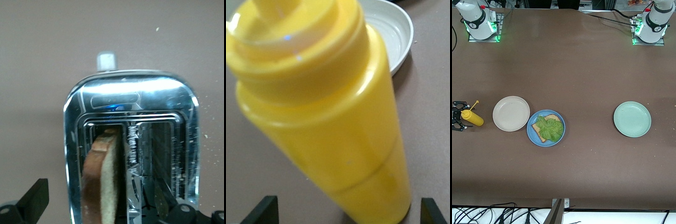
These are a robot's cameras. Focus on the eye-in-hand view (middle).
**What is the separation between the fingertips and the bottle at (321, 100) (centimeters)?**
12.1cm.

